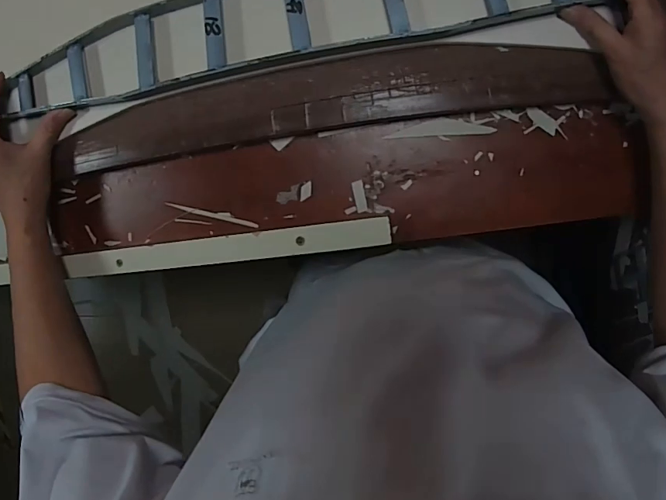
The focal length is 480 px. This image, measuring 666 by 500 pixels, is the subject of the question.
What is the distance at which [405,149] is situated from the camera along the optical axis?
0.400 metres

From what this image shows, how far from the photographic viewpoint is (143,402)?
155.9 cm

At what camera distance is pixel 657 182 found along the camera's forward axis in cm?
32.5

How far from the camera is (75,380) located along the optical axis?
0.353 meters

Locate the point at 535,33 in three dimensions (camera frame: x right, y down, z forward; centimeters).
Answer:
(16.7, -17.1, 33.0)

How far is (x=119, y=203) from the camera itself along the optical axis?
43.3cm

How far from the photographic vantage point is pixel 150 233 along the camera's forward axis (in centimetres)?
43.6

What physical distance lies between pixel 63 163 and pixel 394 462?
0.407 meters

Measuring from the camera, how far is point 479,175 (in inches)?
15.60

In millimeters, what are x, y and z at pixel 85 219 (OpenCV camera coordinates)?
(-252, -30, 439)

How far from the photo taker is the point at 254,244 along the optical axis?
0.402 meters

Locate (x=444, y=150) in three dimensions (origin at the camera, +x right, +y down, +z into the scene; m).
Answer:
(0.096, -0.085, 0.395)

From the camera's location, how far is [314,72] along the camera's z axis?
37.0 cm

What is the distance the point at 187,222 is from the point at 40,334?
173mm

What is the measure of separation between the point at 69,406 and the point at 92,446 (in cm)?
3.9

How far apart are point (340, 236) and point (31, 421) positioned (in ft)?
0.978
